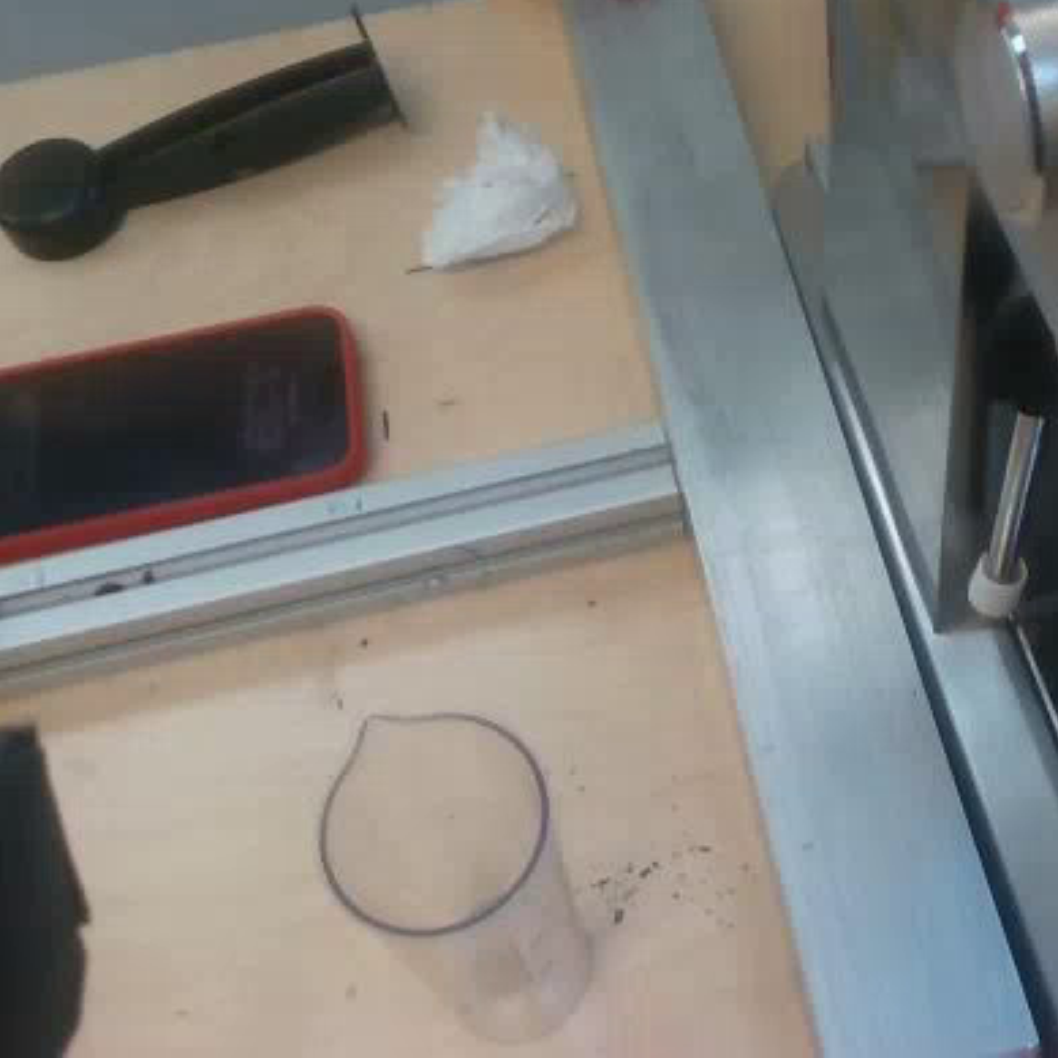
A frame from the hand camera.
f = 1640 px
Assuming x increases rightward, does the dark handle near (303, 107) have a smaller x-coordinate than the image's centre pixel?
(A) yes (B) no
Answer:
(A)
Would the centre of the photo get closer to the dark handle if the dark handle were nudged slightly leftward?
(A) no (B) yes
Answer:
(A)
